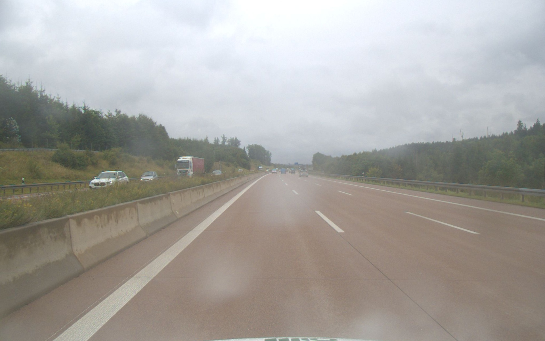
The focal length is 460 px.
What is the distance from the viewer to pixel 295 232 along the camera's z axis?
11.3 meters

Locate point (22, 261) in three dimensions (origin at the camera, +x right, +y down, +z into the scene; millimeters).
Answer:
(-2954, 1032, 5326)

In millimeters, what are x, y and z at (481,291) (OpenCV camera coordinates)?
(2657, 1526, 5962)

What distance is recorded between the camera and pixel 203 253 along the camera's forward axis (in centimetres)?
832

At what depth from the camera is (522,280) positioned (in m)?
6.52

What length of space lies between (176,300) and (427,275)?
367 cm

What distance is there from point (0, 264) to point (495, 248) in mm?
8568

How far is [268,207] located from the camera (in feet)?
61.0

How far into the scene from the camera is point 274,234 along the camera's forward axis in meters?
10.9

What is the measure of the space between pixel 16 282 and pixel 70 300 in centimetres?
60

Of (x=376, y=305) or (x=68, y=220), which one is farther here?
(x=68, y=220)

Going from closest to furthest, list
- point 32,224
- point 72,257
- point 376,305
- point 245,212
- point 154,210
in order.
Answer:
point 376,305 → point 32,224 → point 72,257 → point 154,210 → point 245,212

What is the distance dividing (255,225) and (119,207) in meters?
4.59

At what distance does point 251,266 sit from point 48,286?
2.94 metres

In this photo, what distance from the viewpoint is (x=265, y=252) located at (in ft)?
28.3

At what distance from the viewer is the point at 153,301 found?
5315 millimetres

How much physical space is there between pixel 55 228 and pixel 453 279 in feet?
18.5

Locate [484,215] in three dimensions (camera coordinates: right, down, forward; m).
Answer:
(7.41, 1.62, 16.36)

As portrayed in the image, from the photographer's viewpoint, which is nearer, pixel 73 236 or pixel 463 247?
pixel 73 236

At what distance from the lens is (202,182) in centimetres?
2137

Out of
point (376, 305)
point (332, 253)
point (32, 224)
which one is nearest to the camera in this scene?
point (376, 305)

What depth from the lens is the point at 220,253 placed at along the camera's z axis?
848cm

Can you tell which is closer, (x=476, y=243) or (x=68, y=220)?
(x=68, y=220)
